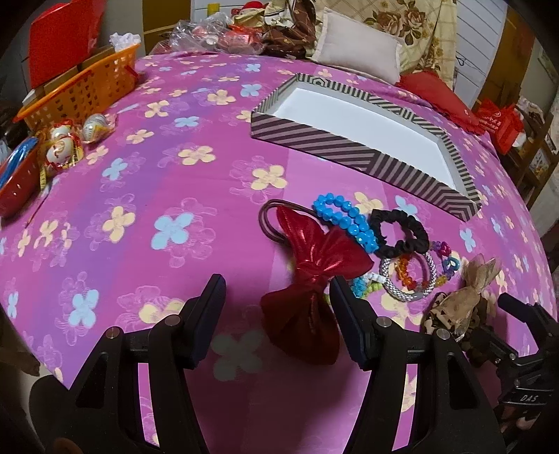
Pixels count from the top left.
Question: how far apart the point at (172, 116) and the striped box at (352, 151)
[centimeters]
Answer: approx 26.8 cm

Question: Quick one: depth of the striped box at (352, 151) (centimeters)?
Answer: 21.7 cm, roughly.

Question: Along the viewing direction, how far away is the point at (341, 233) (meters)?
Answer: 0.156 m from the camera.

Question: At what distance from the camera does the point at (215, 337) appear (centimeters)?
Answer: About 12.8 cm from the camera.

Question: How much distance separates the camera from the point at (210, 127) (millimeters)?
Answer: Maybe 258 mm.

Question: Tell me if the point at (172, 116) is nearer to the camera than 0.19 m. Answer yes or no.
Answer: no

